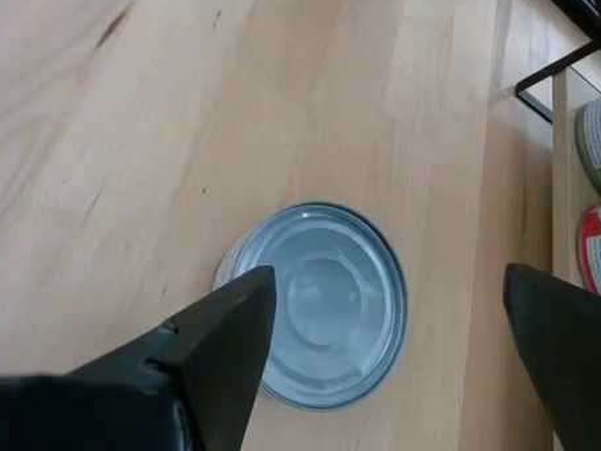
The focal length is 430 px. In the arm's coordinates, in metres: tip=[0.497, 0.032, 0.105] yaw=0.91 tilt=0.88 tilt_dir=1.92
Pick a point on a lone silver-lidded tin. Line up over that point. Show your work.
Lone silver-lidded tin: pixel (316, 305)
Going straight down, the gripper lands at: (245, 319)
Gap right in the picture: about 0.020 m
Gap up in the picture: about 0.004 m
Picture right, in the arm's axes = (cos(yaw), sin(yaw)) = (cos(0.91), sin(0.91)) = (0.614, 0.790)
Picture up, in the arm's axes = (-sin(yaw), cos(yaw)) = (-0.790, 0.614)
Move = gap right * picture right + gap up * picture up = 0.020 * (0.614, 0.790) + 0.004 * (-0.790, 0.614) = (0.009, 0.018) m
Target = tip + move = (0.497, 0.032) + (0.009, 0.018) = (0.506, 0.050) m
Distance to move = sqrt(0.009^2 + 0.018^2) = 0.02012 m
Already lined up (within 0.02 m)? 0.02012 >= 0.02, so no
